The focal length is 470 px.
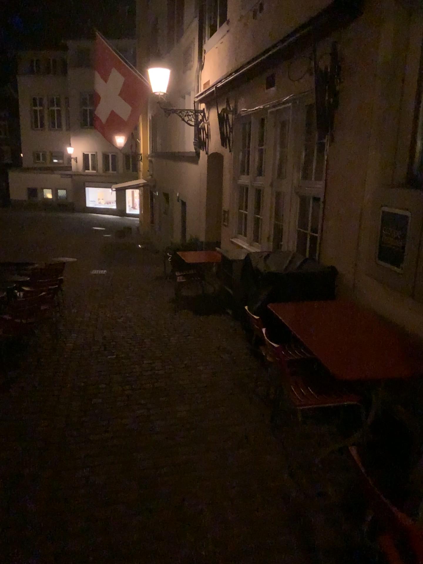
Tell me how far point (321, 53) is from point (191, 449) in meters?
3.80

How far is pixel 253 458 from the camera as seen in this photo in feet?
9.56

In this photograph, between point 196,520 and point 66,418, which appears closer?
point 196,520

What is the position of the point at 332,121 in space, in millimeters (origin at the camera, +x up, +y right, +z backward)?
(1469, 1159, -4461)

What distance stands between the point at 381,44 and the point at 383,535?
342 cm

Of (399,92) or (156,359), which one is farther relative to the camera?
(156,359)

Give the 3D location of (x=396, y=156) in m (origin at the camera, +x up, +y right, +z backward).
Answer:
(0.88, 1.37, -3.46)

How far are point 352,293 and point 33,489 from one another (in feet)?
9.79

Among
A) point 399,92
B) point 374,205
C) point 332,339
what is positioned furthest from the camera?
point 374,205

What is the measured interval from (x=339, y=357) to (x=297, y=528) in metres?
0.97

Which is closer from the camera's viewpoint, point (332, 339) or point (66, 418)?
point (332, 339)

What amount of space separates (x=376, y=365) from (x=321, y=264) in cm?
228

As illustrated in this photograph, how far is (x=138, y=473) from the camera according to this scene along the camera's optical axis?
2.76 metres

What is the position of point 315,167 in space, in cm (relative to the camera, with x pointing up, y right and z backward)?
(113, 109, -489)

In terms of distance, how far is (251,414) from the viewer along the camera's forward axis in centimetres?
356

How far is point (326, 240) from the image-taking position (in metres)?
4.77

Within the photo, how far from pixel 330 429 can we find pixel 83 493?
66.4 inches

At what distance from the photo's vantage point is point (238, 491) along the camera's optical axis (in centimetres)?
257

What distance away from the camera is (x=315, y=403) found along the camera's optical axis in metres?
2.72

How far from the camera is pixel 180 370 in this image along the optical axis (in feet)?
14.8

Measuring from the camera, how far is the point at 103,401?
381cm

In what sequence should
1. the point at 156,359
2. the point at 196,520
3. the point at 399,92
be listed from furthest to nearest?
the point at 156,359 → the point at 399,92 → the point at 196,520

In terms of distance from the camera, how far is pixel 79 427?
336 cm
